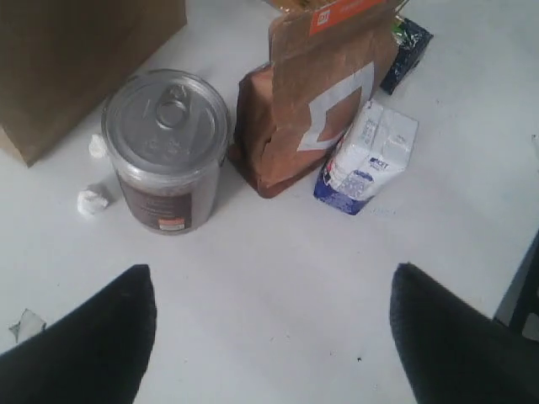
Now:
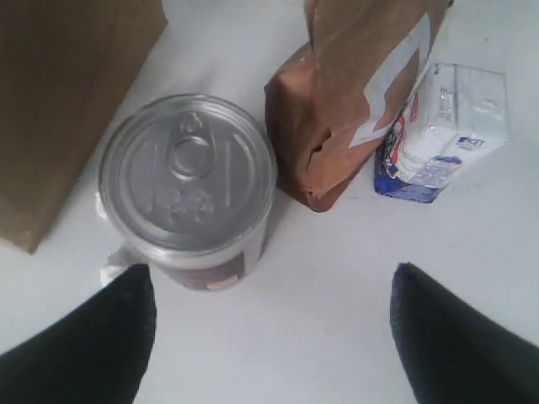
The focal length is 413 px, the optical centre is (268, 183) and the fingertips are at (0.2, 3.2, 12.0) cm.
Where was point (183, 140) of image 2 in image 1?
[169, 102]
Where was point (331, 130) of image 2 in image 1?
[276, 125]
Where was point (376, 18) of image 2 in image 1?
[327, 54]
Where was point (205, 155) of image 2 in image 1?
[182, 116]
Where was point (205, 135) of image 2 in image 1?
[186, 102]
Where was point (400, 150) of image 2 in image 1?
[333, 161]
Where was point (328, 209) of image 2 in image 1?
[271, 198]
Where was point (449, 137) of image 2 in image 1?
[364, 155]
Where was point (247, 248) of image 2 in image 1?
[195, 194]
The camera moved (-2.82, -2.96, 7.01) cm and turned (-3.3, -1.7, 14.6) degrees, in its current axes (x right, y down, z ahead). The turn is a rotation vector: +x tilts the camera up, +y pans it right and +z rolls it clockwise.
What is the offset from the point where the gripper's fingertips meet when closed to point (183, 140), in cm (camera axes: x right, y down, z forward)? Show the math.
In image 1: (169, 102)
Lens distortion: small
Corrected for the turn = (169, 102) rotated by (3.3, 1.7, -14.6) degrees = (160, 104)
Disparity in y = 104 - 140 = -36 px
Pixels from centre = 104 - 183 = -79 px
Depth = (focal length × move down - pixels from centre × move ahead) / disparity = (413 × (-2.96) - (-79) × 7.01) / (-36) = (-1222.48 - (-553.79)) / (-36) = -668.69 / (-36) = 18.6 cm
Right of the camera = (x - centre x) × depth / focal length = (183 - 268) × 18.6 / 413 = -3.8 cm
Down from the camera = (y - centre y) × depth / focal length = (140 - 183) × 18.6 / 413 = -1.9 cm
Offset = (right, down, depth) - fingertips = (-3.8, -1.9, 18.6) - (0.2, 3.2, 12.0) = (-4.0, -5.1, 6.6) cm
If I closed now, would that point be between the fingertips? no
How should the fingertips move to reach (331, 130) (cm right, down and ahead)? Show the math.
In image 1: (276, 125)
Lens distortion: small
Corrected for the turn = (276, 125) rotated by (3.3, 1.7, -14.6) degrees = (270, 99)
Disparity in x = 270 - 331 = -61 px
Pixels from centre = 270 - 268 = 2 px
Depth = (focal length × move right - pixels from centre × move ahead) / disparity = (413 × (-2.82) - 2 × 7.01) / (-61) = (-1164.66 - 14.02) / (-61) = -1178.68 / (-61) = 19.3 cm
Right of the camera = (x - centre x) × depth / focal length = (331 - 268) × 19.3 / 413 = 2.9 cm
Down from the camera = (y - centre y) × depth / focal length = (130 - 183) × 19.3 / 413 = -2.5 cm
Offset = (right, down, depth) - fingertips = (2.9, -2.5, 19.3) - (0.2, 3.2, 12.0) = (2.7, -5.7, 7.3) cm
If I closed now, would that point be between the fingertips? no
